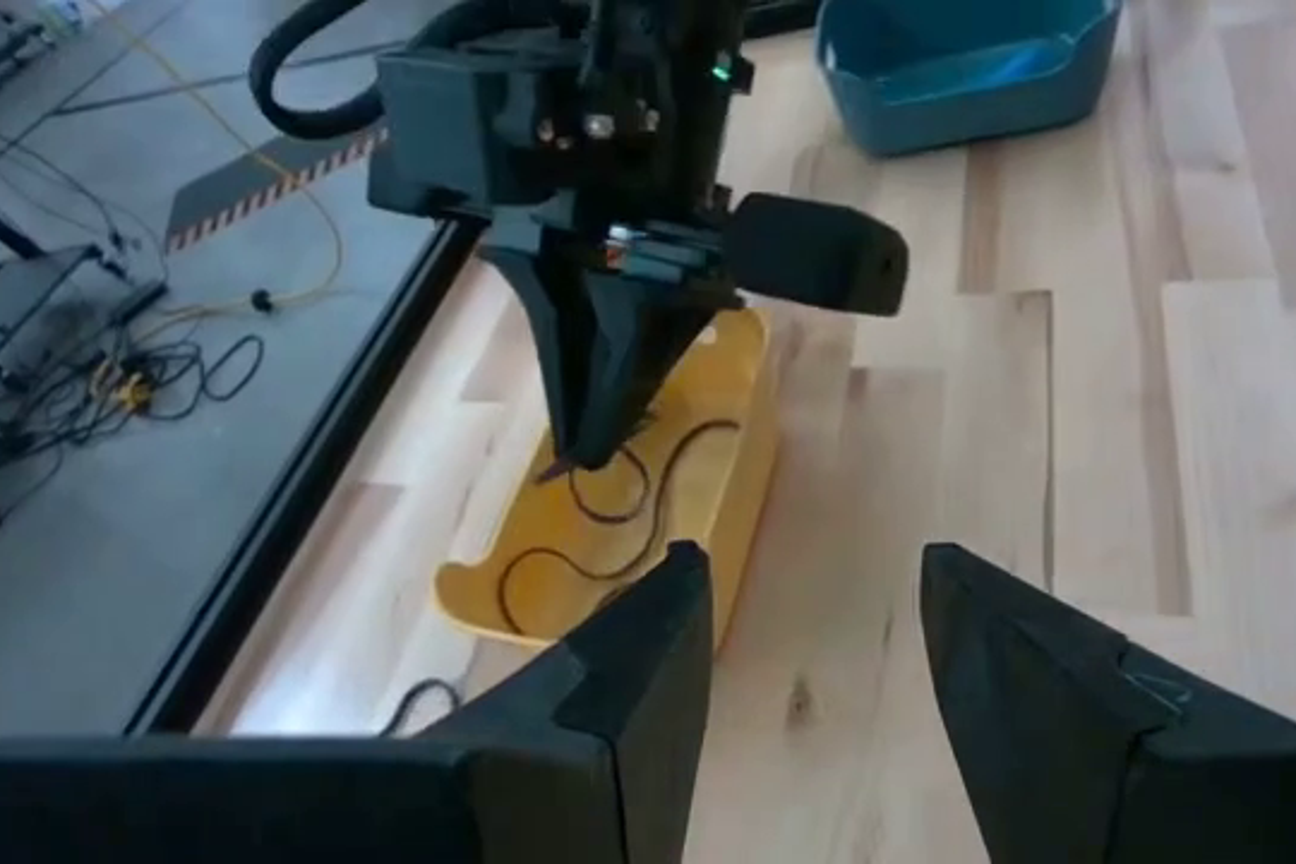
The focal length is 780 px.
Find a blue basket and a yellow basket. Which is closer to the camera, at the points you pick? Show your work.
Blue basket: pixel (925, 51), depth ≈ 47.0 cm
Yellow basket: pixel (718, 387), depth ≈ 35.8 cm
Depths: 35.8 < 47.0
Closer: yellow basket
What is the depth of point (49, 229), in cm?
291.9
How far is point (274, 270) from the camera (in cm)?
241.1
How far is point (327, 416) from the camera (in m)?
0.425
